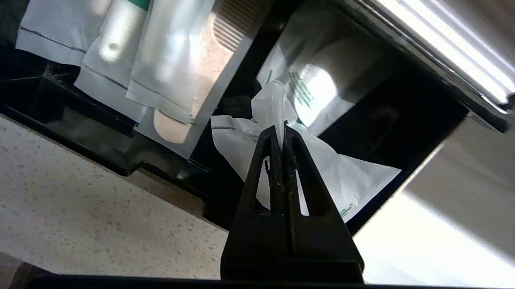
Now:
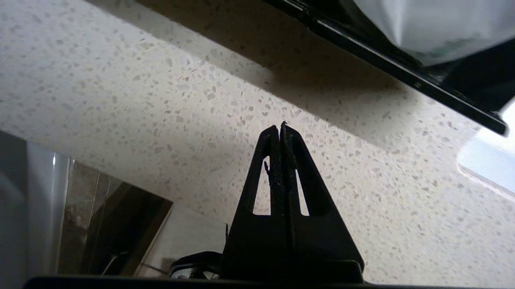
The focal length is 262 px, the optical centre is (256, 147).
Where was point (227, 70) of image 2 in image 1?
[161, 197]
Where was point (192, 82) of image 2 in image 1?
[132, 203]
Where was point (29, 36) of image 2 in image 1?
out of view
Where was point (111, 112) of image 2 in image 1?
[58, 219]
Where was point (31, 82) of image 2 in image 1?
out of view
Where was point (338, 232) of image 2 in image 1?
on the gripper
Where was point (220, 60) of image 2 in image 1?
[156, 190]
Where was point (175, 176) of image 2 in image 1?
[110, 272]
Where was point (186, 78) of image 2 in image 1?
[128, 200]
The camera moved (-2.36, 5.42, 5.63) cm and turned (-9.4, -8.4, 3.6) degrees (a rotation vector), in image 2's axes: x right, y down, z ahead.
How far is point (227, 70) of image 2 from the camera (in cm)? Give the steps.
Match in image 1: (161, 197)
Lens distortion: small
Without the rotation = (161, 197) rotated by (9.4, 8.4, -3.6) degrees = (206, 157)
Parallax in y = 157 − 70 = 87 px
Pixels from centre = 157 − 147 = 10 px
Depth = (focal length × move down − pixels from centre × move ahead) ÷ parallax = (262 × 5.42 − 10 × 5.63) ÷ 87 = (1420.04 − 56.3) ÷ 87 = 1363.74 ÷ 87 = 15.7 cm
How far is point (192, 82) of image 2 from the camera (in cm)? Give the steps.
Match in image 1: (132, 203)
Lens distortion: small
Without the rotation = (132, 203) rotated by (9.4, 8.4, -3.6) degrees = (181, 163)
Parallax in y = 163 − 82 = 81 px
Pixels from centre = 163 − 147 = 16 px
Depth = (focal length × move down − pixels from centre × move ahead) ÷ parallax = (262 × 5.42 − 16 × 5.63) ÷ 81 = (1420.04 − 90.08) ÷ 81 = 1329.96 ÷ 81 = 16.4 cm
